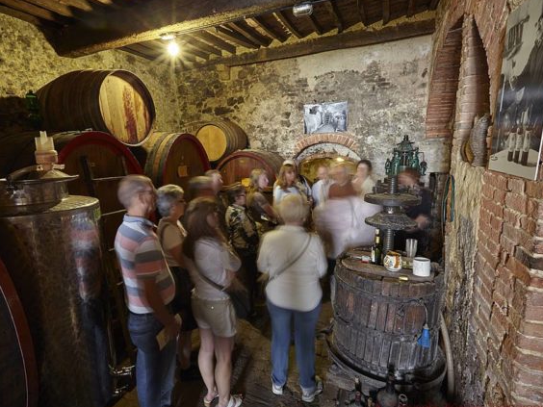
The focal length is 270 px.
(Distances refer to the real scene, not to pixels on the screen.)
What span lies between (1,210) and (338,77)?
562cm

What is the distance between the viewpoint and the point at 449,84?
4.65 m

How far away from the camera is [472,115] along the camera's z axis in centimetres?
288

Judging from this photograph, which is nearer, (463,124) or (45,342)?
(45,342)

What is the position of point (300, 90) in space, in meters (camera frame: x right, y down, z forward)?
(0.64, -2.44, 5.96)

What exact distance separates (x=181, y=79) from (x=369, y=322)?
677 centimetres

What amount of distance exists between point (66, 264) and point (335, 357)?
237 cm

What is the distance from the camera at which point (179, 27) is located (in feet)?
11.1

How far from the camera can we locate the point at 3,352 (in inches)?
62.3

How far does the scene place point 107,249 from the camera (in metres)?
2.64

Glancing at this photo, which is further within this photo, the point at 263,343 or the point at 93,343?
the point at 263,343

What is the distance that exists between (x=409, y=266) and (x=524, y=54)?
67.4 inches

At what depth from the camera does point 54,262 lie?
6.02ft

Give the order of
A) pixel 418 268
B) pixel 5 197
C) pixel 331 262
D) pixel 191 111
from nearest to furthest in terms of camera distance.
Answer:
pixel 5 197, pixel 418 268, pixel 331 262, pixel 191 111

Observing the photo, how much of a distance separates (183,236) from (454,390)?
112 inches

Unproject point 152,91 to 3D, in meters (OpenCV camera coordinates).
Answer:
(-2.66, -2.50, 6.17)

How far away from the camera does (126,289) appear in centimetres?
193

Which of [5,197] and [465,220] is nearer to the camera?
[5,197]

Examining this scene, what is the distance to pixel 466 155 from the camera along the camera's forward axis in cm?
264

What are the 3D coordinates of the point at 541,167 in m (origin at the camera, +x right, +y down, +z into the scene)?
(1.26, -0.17, 1.28)

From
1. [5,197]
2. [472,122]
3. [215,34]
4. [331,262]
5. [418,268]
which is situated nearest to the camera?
[5,197]

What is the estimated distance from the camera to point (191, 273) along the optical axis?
2.14m

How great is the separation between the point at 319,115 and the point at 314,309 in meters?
4.56
